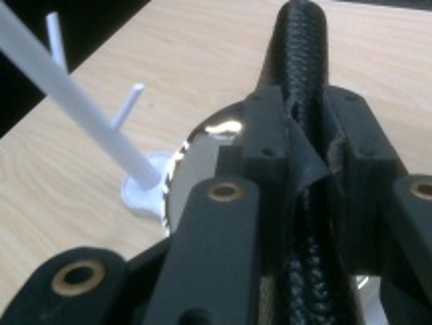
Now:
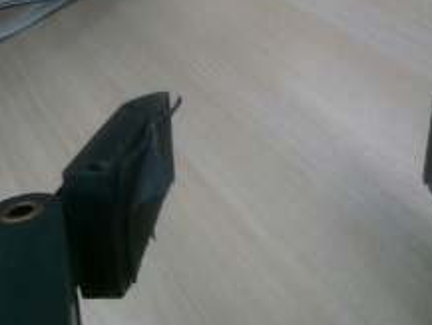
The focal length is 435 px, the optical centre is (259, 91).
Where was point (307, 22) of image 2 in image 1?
out of view
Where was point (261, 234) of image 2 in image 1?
out of view
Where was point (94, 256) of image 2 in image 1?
on the gripper
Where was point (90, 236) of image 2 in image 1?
on the gripper
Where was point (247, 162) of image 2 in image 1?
out of view
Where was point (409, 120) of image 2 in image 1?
out of view
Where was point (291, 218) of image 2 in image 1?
out of view
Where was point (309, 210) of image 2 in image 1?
out of view
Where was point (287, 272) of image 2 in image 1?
out of view
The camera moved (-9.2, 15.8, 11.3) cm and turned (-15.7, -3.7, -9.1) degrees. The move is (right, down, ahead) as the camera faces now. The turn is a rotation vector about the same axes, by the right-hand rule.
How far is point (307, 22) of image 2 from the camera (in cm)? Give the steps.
Same point in image 1: out of view, so can't triangulate
Depth ≈ 18.7 cm
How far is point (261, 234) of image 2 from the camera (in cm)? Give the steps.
Same point in image 1: out of view, so can't triangulate
Depth ≈ 14.6 cm
